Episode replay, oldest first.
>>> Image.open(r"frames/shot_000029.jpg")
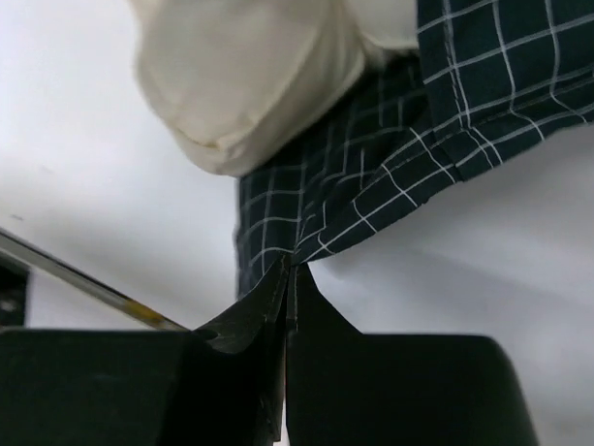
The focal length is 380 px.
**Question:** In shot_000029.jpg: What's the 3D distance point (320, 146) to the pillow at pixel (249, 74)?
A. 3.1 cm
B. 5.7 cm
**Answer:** B.

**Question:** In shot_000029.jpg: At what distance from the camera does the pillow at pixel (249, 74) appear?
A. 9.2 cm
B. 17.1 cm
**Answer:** B.

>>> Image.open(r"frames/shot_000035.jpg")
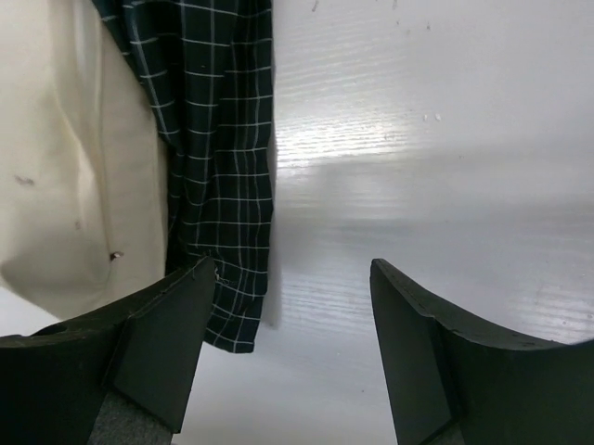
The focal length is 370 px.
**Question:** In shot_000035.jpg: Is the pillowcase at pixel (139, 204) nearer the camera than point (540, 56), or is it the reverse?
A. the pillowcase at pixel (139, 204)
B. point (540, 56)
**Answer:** B.

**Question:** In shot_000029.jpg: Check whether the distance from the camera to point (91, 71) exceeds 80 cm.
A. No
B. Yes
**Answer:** A.

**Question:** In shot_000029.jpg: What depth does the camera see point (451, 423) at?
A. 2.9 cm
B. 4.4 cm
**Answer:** A.

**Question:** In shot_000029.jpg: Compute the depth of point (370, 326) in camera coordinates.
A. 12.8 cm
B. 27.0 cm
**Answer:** B.

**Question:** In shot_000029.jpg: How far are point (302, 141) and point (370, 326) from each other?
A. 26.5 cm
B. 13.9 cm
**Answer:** B.

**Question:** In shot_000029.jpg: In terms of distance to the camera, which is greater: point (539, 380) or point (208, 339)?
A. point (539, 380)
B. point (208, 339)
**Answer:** A.

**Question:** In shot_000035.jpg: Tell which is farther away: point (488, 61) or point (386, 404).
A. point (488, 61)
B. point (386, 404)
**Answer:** B.

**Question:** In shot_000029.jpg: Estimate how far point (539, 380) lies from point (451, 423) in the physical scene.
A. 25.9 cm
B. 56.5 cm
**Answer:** A.

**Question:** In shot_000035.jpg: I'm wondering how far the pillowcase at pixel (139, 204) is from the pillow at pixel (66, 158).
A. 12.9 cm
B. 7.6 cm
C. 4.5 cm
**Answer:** C.

